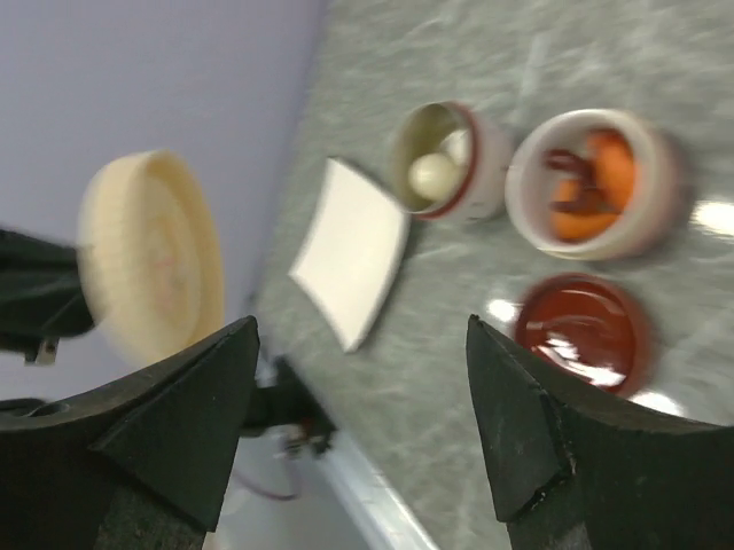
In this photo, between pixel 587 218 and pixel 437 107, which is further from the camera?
pixel 437 107

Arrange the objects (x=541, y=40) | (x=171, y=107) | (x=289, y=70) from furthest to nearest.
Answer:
(x=289, y=70)
(x=171, y=107)
(x=541, y=40)

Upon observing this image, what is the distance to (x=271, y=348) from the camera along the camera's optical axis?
33.41 inches

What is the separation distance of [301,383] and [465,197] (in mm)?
459

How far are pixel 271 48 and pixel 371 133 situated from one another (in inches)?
10.81

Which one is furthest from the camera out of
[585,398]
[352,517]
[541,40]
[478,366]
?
[352,517]

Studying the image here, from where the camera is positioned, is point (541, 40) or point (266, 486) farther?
point (266, 486)

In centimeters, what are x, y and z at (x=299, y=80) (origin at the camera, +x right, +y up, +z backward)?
(-13.5, 34.3, -80.4)

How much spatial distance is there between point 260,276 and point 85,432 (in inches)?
35.04

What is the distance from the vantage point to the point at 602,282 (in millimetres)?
361

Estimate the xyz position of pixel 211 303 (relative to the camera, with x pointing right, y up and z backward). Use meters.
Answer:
(-0.094, -0.018, -0.257)

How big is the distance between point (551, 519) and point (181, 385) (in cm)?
7.5

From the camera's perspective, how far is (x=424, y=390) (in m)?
0.53

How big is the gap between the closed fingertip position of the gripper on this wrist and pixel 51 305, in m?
0.20

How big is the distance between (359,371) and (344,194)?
0.835ft

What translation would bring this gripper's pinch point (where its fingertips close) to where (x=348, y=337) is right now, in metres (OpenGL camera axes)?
(-0.032, -0.071, -0.472)

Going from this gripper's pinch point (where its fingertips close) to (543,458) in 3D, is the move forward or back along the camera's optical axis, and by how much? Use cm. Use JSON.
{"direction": "back", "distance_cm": 7.0}

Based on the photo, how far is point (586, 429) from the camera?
2.52 inches

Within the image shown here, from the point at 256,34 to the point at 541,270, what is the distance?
2.019 feet

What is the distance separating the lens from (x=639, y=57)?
35.9 centimetres

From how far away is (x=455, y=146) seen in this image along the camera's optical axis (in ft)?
1.50

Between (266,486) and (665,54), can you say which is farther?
(266,486)

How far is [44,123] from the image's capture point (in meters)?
0.64

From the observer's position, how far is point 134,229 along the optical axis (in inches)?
7.50

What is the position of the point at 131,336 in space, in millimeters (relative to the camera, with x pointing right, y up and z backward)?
(-108, -28, -197)

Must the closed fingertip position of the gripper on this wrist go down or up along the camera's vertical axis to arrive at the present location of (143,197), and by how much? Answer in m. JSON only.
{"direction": "up", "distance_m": 0.052}

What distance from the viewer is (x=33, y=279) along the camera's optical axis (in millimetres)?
240
